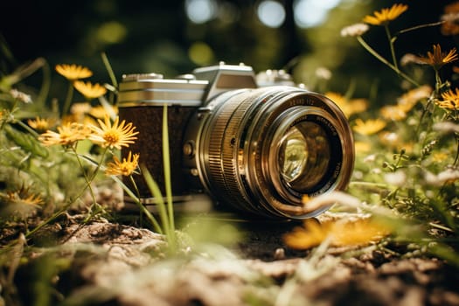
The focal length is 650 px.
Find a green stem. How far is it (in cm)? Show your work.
Position in the image: (167, 168)
Edge pixels: (163, 105), (172, 231)
Size in the image = √((172 - 163)² + (231 - 105)²) = 126 px
Physical size ≈ 5.2 cm
Depth = focal length · physical size / size in the image = 650 · 5.2 / 126 = 26.8 cm
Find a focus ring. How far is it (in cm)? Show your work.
Position in the image: (226, 145)
Edge pixels: (224, 191), (231, 98)
Size in the image = √((231 - 224)² + (191 - 98)²) = 93 px
Physical size ≈ 4.5 cm
Depth = focal length · physical size / size in the image = 650 · 4.5 / 93 = 31.5 cm
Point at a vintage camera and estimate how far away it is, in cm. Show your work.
Position in the image: (239, 138)
Edge pixels: (120, 112), (352, 164)
Size in the image = √((352 - 120)² + (164 - 112)²) = 238 px
Physical size ≈ 11.8 cm
Depth = focal length · physical size / size in the image = 650 · 11.8 / 238 = 32.2 cm
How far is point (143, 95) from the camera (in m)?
0.340
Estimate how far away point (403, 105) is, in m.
0.372
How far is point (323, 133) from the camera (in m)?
0.324
